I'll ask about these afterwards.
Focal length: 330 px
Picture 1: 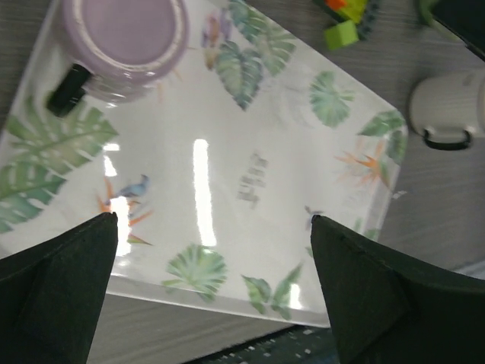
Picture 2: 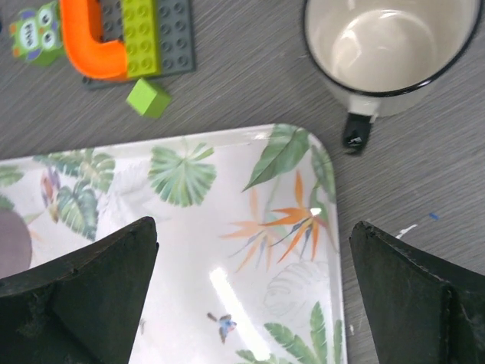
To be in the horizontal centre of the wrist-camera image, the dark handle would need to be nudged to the left.
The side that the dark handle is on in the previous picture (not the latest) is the left.
